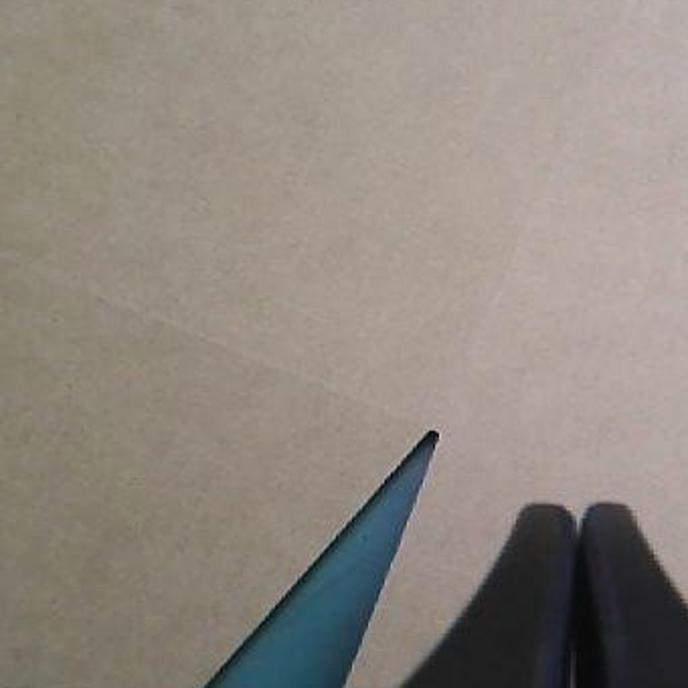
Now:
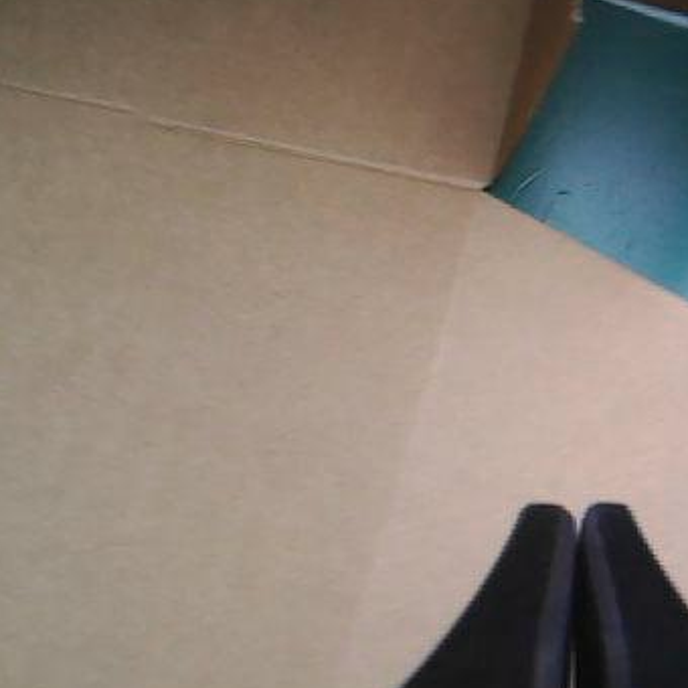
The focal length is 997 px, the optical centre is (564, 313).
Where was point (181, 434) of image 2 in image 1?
[223, 223]
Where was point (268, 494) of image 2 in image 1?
[313, 290]
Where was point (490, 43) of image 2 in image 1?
out of view
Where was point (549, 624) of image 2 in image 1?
on the gripper
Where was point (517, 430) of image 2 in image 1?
[571, 238]
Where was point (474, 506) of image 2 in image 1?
[525, 314]
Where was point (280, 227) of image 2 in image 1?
[324, 10]
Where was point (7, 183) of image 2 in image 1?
out of view
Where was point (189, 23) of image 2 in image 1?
out of view
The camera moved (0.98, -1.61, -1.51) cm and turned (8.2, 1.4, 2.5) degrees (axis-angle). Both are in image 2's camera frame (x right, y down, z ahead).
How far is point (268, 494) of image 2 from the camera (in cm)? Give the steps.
Same point in image 1: (313, 290)
Lens distortion: small
Corrected for the turn = (313, 290) rotated by (-8.2, -1.4, -2.5) degrees = (287, 445)
Parallax in y = 445 - 494 = -49 px
Pixels from centre = 445 - 313 = 132 px
Depth = (focal length · move down - pixels from centre · move ahead) / parallax = (997 · (-1.61) - 132 · (-1.51)) / (-49) = (-1605.17 - (-199.32)) / (-49) = -1405.85 / (-49) = 28.7 cm
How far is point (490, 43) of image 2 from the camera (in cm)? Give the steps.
Same point in image 1: out of view, so can't triangulate
Estimated depth ≈ 37.0 cm
